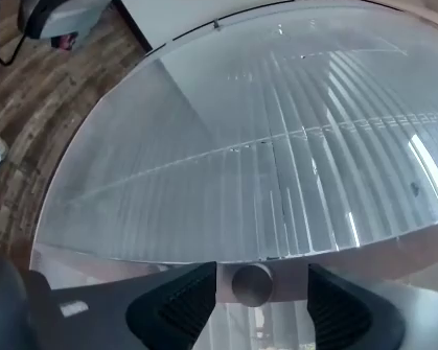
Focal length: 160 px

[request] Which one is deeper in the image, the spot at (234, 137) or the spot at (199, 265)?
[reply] the spot at (234, 137)
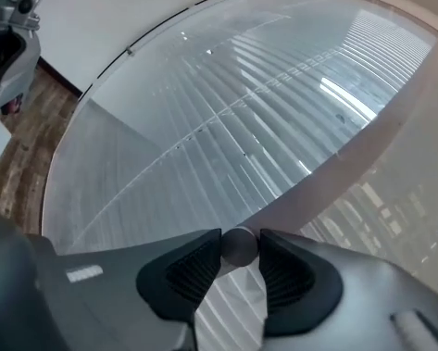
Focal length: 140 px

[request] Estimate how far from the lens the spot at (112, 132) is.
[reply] 13.4 inches
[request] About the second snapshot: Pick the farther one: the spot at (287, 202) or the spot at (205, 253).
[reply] the spot at (287, 202)
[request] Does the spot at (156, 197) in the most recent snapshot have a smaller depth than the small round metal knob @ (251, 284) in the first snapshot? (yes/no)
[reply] no
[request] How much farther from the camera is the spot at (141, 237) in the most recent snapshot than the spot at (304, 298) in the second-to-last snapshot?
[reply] 4.4 inches
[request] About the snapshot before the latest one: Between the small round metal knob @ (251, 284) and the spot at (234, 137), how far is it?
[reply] 7.7 inches
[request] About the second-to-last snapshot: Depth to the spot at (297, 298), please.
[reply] 3.6 inches
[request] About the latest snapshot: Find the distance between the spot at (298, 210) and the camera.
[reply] 4.5 inches
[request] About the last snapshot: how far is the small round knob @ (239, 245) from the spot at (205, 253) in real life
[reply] 1.4 inches
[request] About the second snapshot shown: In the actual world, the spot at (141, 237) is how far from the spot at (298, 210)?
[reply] 8.6 inches
